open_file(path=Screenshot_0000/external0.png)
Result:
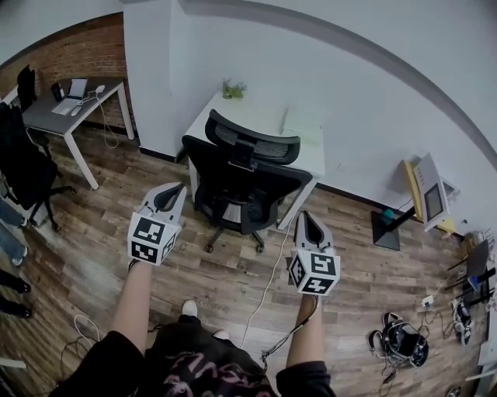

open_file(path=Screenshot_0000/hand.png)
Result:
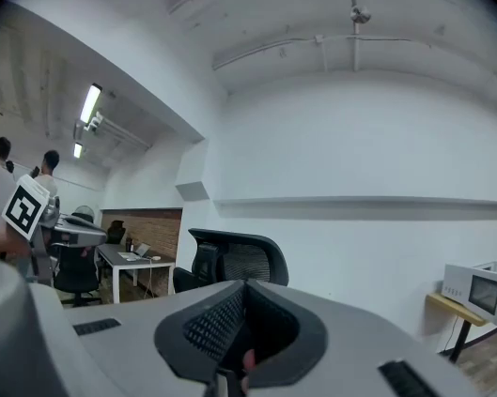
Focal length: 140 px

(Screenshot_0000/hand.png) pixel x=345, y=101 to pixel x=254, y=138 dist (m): 1.19
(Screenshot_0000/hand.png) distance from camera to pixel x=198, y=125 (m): 1.60
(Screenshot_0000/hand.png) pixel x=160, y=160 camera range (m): 2.90
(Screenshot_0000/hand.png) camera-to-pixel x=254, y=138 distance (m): 1.70
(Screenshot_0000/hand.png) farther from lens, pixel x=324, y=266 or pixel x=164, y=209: pixel x=164, y=209
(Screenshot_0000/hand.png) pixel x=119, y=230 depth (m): 2.82
